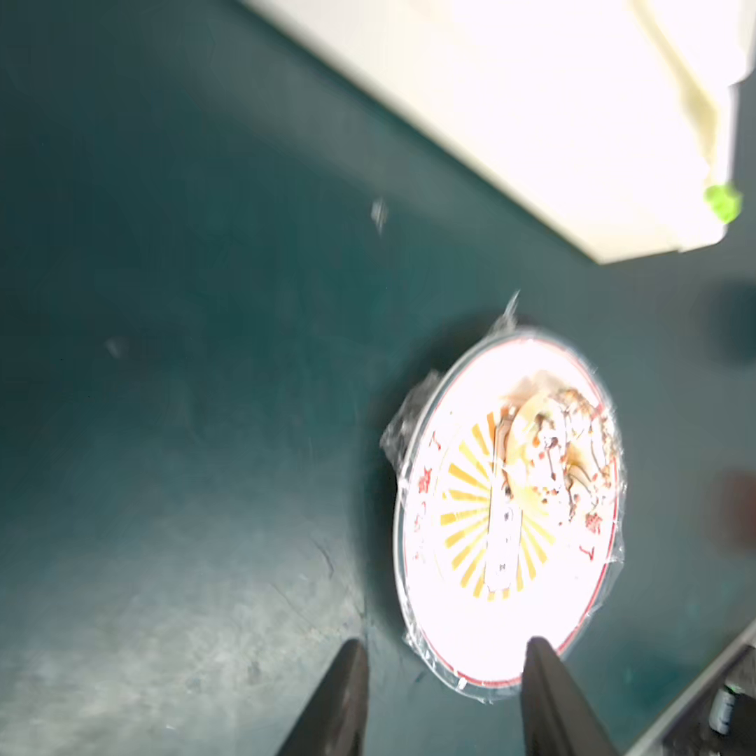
What's the sideways correction so the jaws line up with the plastic wrap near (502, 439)? Tell me briefly.
Answer:
2.8 cm right, approximately.
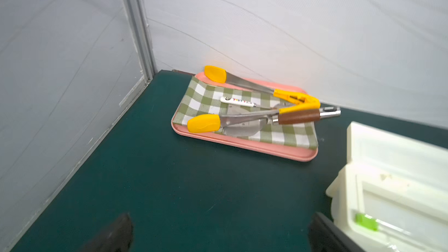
What's the sideways correction so the jaws line up with the pink tray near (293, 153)? Tell me briefly.
Answer:
14.2 cm right, approximately.
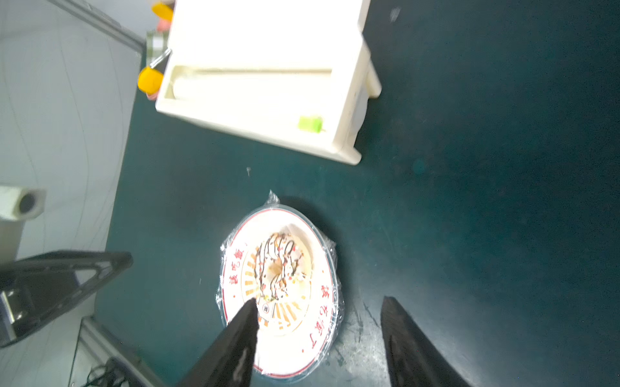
What's the sideways correction so the jaws line up with the plastic wrap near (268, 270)? Tell me briefly.
Answer:
5.5 cm left, approximately.
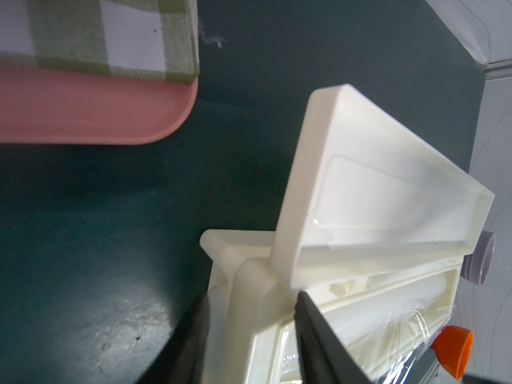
What's the sideways correction so the jaws line up with the pink tray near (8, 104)? Tell me briefly.
Answer:
10.0 cm left, approximately.
